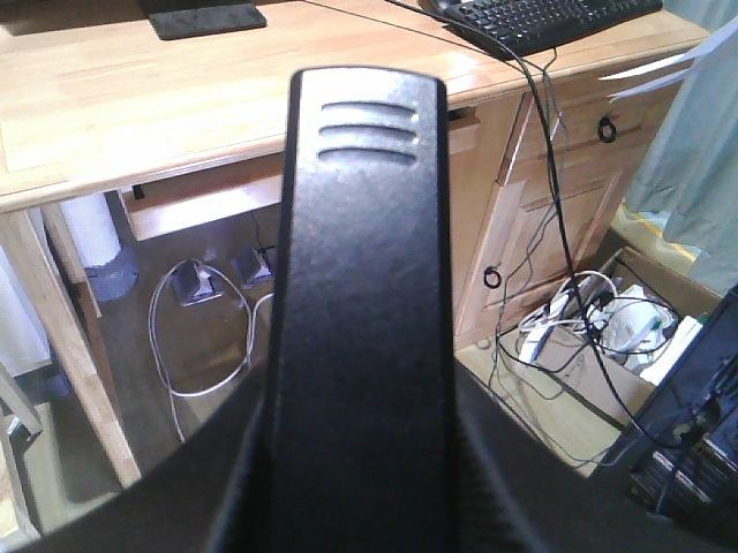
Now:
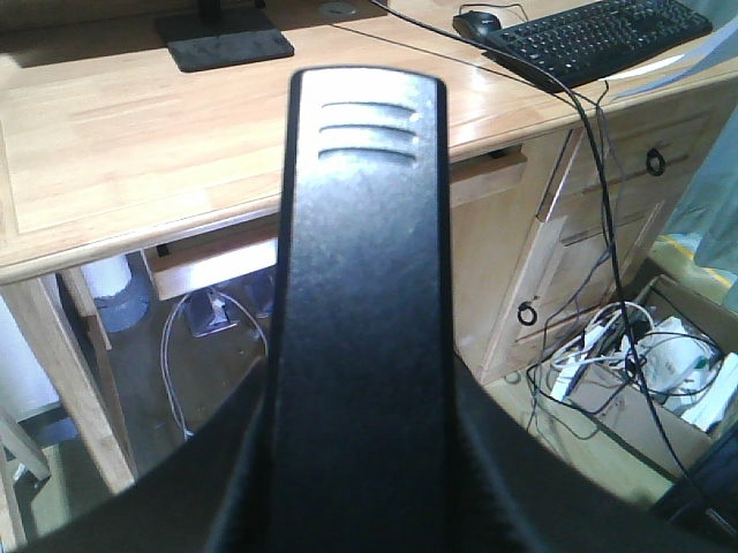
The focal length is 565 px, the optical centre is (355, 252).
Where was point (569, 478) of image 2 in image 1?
on the gripper
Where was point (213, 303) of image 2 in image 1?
[199, 275]
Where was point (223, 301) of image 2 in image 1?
[208, 273]
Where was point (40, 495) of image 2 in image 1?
[32, 449]
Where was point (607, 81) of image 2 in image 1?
[556, 50]
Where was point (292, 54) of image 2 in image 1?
[265, 25]
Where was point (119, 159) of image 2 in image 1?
[100, 112]
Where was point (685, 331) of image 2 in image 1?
[645, 296]
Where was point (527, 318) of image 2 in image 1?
[492, 282]
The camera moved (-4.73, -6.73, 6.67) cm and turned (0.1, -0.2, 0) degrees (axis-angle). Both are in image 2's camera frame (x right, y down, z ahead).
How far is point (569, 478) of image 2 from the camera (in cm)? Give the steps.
Same point in image 1: it moves with the camera, so can't triangulate
Depth by eye ≈ 7.7 cm
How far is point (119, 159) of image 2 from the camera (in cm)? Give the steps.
Same point in image 1: (100, 112)
Lens distortion: small
Corrected for the turn = (100, 112) rotated by (-0.1, 0.2, 0) degrees = (102, 113)
Parallax in y = 113 - 159 = -46 px
Pixels from centre = 113 - 252 = -139 px
Depth = (focal length × move down - pixels from centre × move ahead) / parallax = (565 × (-6.73) - (-139) × 6.67) / (-46) = (-3802.45 - (-927.13)) / (-46) = -2875.32 / (-46) = 62.5 cm
